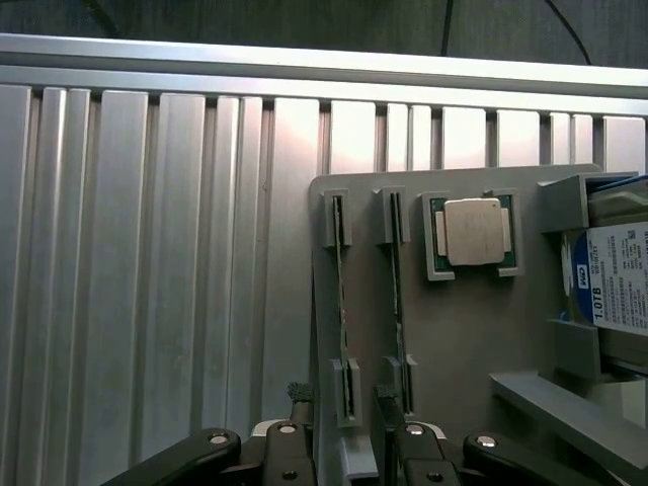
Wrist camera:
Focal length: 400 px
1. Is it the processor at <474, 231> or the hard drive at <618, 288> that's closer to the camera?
hard drive
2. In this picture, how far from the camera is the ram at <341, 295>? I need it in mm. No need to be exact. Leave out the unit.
246
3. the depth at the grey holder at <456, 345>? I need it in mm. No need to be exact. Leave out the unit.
267
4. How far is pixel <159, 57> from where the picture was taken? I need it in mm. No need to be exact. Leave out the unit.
274
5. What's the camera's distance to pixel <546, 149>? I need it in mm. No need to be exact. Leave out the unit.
288
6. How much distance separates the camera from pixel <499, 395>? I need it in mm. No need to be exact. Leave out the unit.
263
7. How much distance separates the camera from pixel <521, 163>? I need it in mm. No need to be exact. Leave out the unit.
283
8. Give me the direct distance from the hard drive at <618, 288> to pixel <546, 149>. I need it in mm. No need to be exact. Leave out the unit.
116
